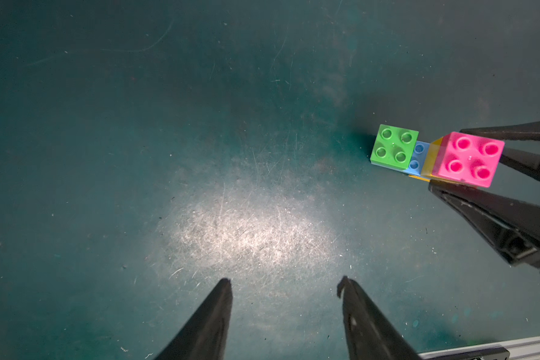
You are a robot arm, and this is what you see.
In the gripper frame, the pink brick at (468, 155)'s up/down displacement from the approach line is 3.6 cm up.
The distance from the fingertips to the green brick at (395, 141) is 14.9 cm.
The forward offset of the pink brick at (468, 155) from the gripper's fingertips along the tool axis is 7.4 cm.
The horizontal offset in the image from the tool tip to the pink brick at (468, 155) is 12.9 cm to the right.
